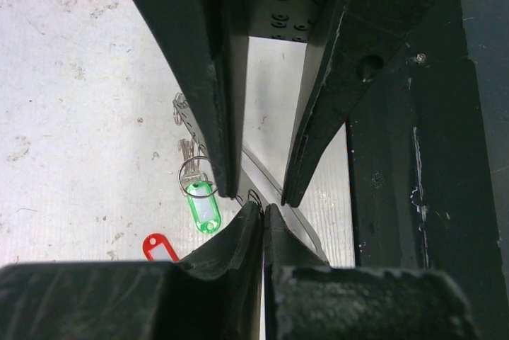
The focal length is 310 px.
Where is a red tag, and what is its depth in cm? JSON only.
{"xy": [159, 251], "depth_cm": 26.9}
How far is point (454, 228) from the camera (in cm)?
28.2
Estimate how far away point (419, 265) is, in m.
0.276
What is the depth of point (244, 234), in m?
0.100
